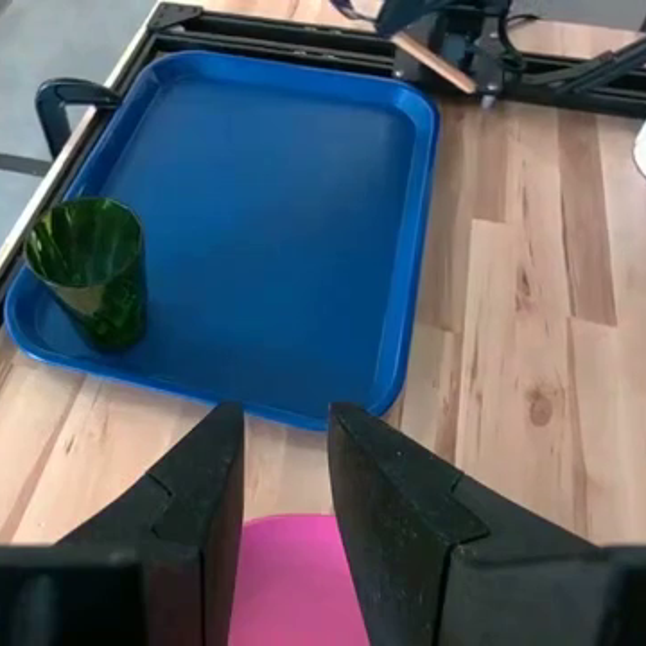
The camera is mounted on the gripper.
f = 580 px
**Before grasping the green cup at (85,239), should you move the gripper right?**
no

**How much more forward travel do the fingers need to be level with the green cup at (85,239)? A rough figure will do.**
0.37 m

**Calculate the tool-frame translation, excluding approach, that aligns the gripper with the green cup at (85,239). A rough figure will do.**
0.14 m left, then 0.04 m down

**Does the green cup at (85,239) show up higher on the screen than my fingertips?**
yes

